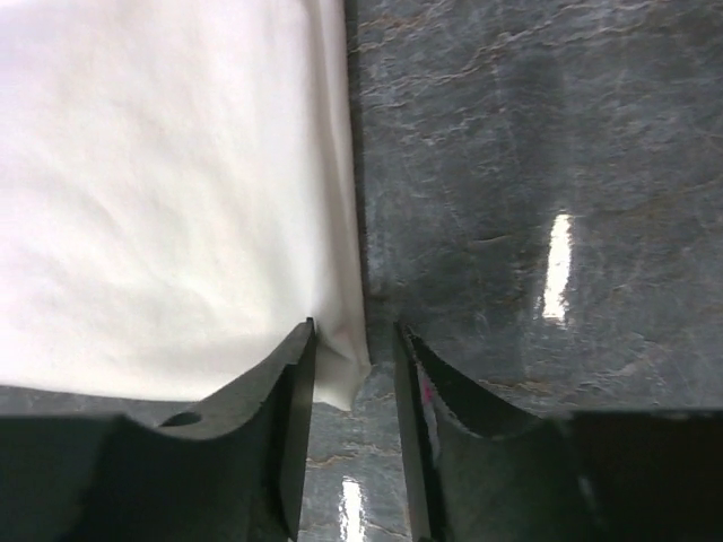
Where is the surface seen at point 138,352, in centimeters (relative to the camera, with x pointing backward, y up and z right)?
(-16.2, -3.0, -8.2)

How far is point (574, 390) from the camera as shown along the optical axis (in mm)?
140

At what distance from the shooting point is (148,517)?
0.037m

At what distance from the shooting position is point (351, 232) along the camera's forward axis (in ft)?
0.482

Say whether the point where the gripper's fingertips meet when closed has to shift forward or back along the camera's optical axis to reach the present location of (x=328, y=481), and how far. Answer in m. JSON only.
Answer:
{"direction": "forward", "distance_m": 0.028}

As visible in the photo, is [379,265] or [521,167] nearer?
[521,167]

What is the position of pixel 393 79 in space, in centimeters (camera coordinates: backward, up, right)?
(-13.5, 5.9, 1.1)

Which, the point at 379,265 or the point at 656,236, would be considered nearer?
the point at 656,236

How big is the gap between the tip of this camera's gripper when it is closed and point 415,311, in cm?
2.2

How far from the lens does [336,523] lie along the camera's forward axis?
180mm

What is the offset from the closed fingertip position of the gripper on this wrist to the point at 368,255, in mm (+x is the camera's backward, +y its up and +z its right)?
(-1, 26, 5)

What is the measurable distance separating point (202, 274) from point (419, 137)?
86 mm

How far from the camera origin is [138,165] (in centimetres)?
14.7

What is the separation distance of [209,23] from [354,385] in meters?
0.128

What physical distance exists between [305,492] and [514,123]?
160 millimetres

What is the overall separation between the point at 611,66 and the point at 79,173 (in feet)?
0.555

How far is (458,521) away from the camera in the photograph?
6.3cm

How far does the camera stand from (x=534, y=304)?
0.138 meters

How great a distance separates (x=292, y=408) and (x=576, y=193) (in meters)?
0.099

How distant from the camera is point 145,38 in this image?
13.8 centimetres

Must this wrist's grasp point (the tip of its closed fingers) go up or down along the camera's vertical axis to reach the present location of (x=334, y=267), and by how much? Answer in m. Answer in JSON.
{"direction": "up", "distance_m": 0.022}

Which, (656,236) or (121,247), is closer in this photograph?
(656,236)

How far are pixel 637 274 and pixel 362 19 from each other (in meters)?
0.112

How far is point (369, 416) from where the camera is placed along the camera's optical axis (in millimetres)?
164

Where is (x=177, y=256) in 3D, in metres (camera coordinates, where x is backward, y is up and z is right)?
(-0.153, 0.005, -0.063)
